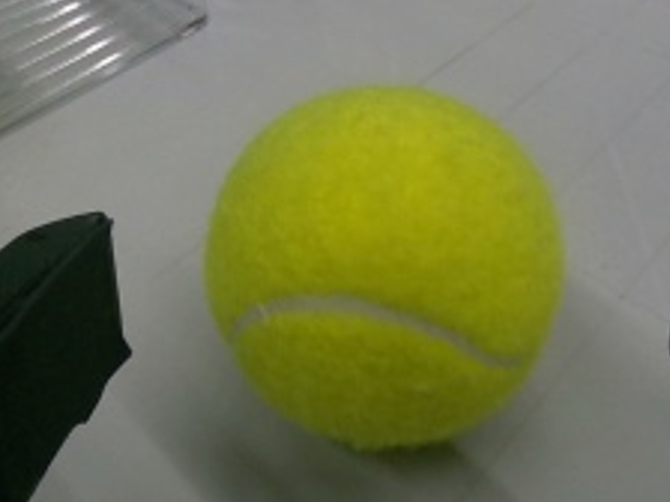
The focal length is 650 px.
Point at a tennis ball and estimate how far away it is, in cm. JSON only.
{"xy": [384, 261], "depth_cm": 9.5}
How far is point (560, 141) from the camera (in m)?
0.197
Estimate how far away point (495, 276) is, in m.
0.099
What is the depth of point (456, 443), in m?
0.135
